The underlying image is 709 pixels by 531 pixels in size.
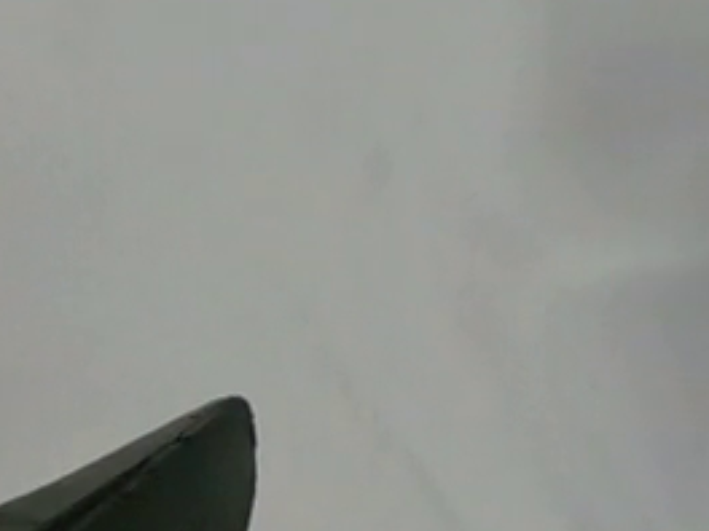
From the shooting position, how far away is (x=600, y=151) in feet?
0.709

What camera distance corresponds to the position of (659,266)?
0.216 m

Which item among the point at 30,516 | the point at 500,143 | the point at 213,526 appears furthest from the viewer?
the point at 500,143

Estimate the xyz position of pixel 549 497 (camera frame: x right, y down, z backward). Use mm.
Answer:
(44, 53, -238)

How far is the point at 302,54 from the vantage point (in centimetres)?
23.9

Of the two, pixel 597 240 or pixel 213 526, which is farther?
pixel 597 240

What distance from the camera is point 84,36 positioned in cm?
26.0

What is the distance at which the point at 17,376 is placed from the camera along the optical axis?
0.955ft

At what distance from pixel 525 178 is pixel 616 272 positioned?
28 millimetres

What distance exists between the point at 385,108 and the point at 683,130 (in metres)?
0.065

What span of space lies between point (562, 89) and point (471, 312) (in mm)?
54

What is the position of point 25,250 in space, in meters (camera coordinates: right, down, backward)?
(-0.079, -0.003, -0.281)

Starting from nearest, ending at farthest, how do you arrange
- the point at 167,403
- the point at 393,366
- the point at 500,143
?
the point at 500,143, the point at 393,366, the point at 167,403

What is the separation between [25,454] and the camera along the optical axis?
11.65 inches

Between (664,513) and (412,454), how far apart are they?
2.38 inches

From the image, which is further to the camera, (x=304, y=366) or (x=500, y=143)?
(x=304, y=366)

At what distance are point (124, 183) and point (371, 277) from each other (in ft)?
0.212

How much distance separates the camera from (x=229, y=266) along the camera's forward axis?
0.848 ft

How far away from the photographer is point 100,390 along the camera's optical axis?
0.924 feet

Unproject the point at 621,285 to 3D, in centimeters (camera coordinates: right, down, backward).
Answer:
(5.7, 0.4, -22.0)

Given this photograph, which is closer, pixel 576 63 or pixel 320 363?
pixel 576 63

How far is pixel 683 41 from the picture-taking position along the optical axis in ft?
0.671

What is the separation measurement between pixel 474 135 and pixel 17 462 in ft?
0.510
